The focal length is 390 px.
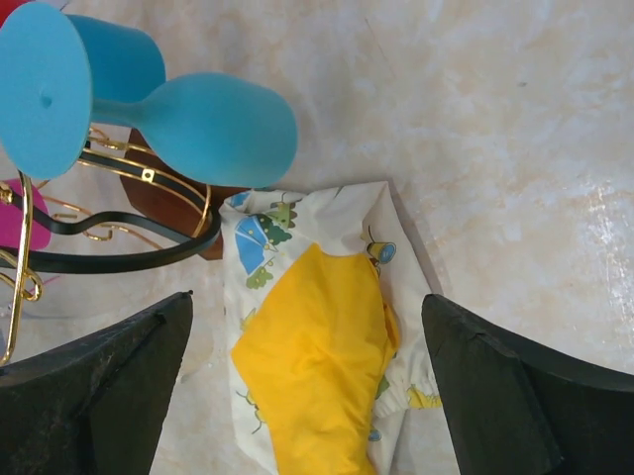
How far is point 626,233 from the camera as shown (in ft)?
0.959

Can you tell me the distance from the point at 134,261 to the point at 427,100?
276 mm

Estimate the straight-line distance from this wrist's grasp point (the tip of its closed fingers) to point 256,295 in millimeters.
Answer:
262

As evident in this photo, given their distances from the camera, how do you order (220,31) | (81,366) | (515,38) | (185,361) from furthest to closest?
(185,361) → (220,31) → (515,38) → (81,366)

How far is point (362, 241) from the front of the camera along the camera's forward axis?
1.070 ft

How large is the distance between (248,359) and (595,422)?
0.400m

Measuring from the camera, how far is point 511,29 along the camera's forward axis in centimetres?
31.0

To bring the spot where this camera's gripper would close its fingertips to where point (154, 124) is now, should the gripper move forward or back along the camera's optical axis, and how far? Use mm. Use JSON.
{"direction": "forward", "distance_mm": 74}

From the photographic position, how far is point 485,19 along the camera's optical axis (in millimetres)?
317

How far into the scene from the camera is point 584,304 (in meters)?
0.309

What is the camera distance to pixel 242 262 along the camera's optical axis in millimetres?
400

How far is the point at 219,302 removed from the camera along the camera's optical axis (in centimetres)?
48.2

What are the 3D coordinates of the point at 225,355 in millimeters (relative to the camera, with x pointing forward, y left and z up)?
(488, 115, -145)

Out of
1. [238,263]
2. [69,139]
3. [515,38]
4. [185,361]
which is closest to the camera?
[69,139]

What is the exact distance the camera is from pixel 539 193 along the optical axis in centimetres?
31.4

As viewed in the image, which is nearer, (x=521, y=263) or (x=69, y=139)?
(x=69, y=139)

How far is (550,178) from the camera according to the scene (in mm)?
310

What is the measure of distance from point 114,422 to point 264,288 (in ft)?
0.991

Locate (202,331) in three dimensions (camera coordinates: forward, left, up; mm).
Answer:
(501, 148, -117)

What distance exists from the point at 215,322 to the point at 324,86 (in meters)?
0.308

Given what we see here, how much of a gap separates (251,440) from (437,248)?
30.3 centimetres

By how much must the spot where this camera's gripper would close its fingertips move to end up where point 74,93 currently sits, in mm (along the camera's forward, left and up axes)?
(13, 99, 82)

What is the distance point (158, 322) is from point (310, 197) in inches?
10.71

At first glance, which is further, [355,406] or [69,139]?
[355,406]

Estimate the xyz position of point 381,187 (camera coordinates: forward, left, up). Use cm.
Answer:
(35.3, -5.9, 4.9)

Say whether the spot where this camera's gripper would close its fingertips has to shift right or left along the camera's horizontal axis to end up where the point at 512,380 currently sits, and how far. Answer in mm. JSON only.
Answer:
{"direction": "right", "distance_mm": 46}

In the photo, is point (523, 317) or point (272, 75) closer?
point (523, 317)
